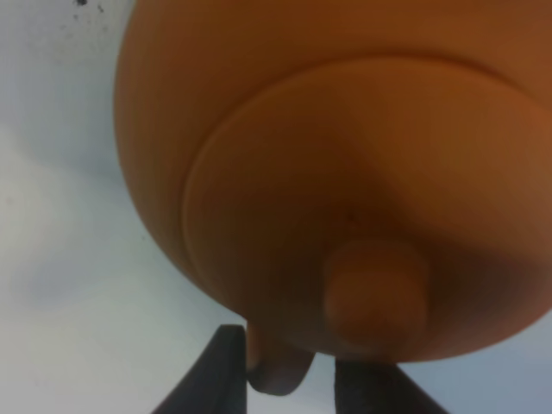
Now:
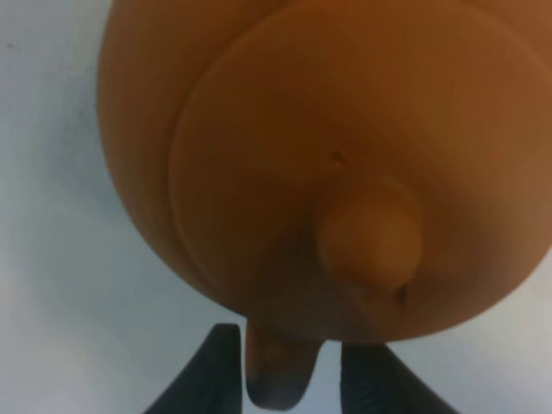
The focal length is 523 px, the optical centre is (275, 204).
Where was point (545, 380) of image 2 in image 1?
out of view
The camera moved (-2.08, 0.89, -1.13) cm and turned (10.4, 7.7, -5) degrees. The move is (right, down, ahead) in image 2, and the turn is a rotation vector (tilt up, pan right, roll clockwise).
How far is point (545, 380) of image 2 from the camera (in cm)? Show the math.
In image 1: out of view, so can't triangulate
Depth by eye ≈ 18.3 cm
